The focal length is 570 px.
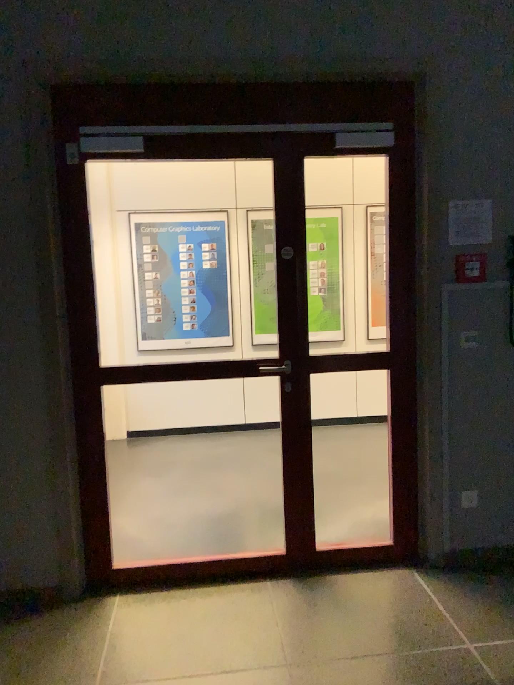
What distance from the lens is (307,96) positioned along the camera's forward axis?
8.63 ft

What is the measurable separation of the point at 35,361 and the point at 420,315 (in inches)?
72.7

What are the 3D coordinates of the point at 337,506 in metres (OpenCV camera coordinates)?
(0.53, 1.11, 3.69)

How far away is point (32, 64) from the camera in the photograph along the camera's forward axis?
97.9 inches

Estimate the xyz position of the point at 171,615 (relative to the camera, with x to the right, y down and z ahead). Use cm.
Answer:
(-38, 125, 254)

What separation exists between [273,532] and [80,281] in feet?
5.97

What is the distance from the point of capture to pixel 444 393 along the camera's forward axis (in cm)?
282

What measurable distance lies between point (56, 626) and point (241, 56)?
267 centimetres

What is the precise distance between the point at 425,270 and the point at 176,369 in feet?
4.26

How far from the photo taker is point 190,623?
2477 millimetres

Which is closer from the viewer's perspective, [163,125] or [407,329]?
[163,125]

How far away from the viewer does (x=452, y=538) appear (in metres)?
2.90

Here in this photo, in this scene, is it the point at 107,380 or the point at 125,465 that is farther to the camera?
the point at 125,465

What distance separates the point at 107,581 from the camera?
2756 millimetres

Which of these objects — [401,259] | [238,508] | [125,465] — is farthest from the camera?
[125,465]

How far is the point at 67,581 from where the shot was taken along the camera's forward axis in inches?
107

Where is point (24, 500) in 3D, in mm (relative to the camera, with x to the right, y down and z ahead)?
(-1089, 777, 2670)

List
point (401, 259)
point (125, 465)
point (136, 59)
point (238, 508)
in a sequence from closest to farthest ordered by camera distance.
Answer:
point (136, 59), point (401, 259), point (238, 508), point (125, 465)

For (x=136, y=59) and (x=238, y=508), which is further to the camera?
(x=238, y=508)

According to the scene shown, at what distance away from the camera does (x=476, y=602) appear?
2531mm

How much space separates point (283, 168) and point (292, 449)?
1360mm

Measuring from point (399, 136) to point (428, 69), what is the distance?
32cm

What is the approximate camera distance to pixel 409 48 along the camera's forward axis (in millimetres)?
2643
